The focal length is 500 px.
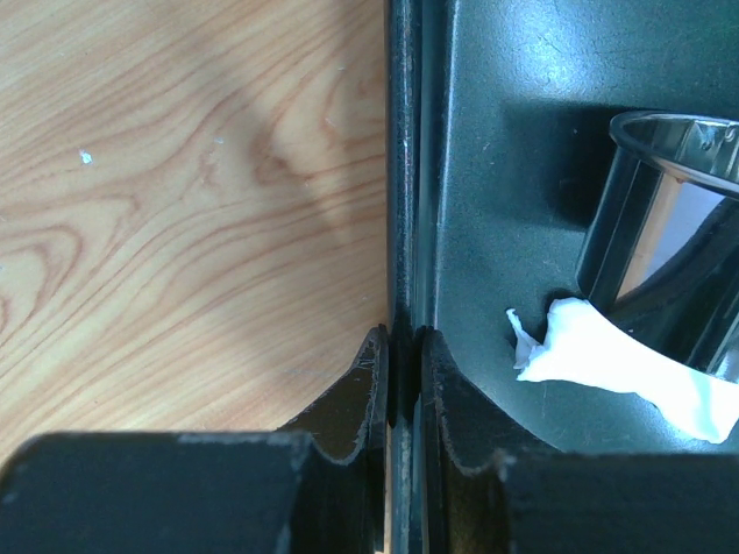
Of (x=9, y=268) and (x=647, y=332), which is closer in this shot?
(x=647, y=332)

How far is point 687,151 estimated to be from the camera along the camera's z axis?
109mm

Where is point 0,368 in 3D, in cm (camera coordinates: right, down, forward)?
(-10.6, 2.6, 15.2)

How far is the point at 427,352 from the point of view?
0.397ft

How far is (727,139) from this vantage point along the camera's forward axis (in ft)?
0.352

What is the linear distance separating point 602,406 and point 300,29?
14.3 cm

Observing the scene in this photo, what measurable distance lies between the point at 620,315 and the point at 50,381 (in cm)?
15.9

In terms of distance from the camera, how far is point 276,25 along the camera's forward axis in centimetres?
11.6

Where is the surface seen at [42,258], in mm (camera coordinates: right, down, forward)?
(-85, -5, 138)

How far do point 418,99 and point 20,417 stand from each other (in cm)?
15.1

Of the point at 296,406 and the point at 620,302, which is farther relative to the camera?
the point at 296,406

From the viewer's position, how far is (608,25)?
11.5cm

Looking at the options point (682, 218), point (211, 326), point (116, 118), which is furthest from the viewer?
point (211, 326)

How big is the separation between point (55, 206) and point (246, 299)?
5.2cm

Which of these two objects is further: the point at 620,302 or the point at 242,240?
the point at 242,240

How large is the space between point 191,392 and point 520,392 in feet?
0.340

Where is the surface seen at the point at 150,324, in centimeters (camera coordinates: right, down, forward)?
(-6.2, 1.3, 14.8)

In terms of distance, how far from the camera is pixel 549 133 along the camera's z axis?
0.125 m

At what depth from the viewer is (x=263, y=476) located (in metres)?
0.032

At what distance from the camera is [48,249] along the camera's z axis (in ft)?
0.450

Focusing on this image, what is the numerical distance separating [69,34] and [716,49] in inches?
5.93

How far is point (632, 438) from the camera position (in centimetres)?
16.6

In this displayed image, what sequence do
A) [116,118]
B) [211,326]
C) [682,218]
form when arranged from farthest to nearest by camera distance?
[211,326] → [116,118] → [682,218]
